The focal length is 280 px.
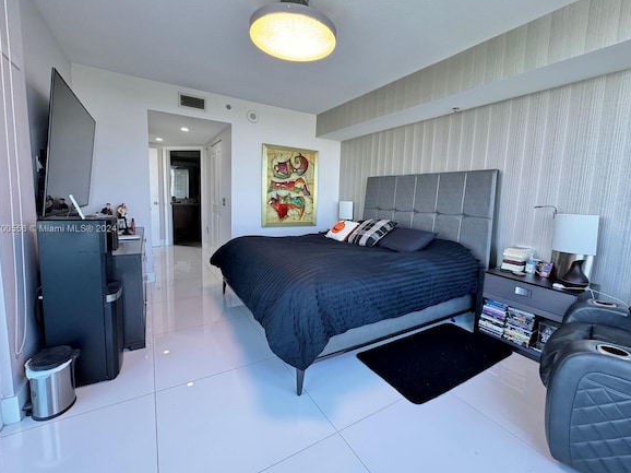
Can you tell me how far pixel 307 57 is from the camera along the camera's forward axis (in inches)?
76.6

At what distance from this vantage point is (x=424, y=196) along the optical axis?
3.29 metres

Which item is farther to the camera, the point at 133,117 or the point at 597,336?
the point at 133,117

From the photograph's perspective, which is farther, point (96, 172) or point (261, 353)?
point (96, 172)

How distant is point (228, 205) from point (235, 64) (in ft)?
6.52

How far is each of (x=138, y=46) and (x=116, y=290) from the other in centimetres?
225

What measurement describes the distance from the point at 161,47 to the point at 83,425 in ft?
9.53

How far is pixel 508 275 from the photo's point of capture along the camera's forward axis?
7.45 feet

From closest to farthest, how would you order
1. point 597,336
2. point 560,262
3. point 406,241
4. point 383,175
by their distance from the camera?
point 597,336 < point 560,262 < point 406,241 < point 383,175

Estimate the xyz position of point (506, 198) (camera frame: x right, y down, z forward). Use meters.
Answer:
(1.84, -0.37, 2.64)

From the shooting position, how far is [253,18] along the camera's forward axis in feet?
5.57

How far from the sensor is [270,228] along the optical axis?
14.7 feet

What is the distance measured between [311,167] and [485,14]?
3036 millimetres

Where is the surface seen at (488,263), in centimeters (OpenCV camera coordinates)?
(172, 27, 274)

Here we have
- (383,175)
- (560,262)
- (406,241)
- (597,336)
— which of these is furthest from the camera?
(383,175)

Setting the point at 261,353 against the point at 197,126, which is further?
the point at 197,126

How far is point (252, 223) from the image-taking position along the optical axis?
4300 millimetres

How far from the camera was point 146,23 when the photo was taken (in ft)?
7.35

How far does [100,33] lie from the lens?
7.97 feet

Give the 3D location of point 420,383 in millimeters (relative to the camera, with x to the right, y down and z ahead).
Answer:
(687, 951, 1830)

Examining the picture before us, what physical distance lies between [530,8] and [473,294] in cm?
225

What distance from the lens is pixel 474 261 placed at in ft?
8.47

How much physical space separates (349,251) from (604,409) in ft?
6.13
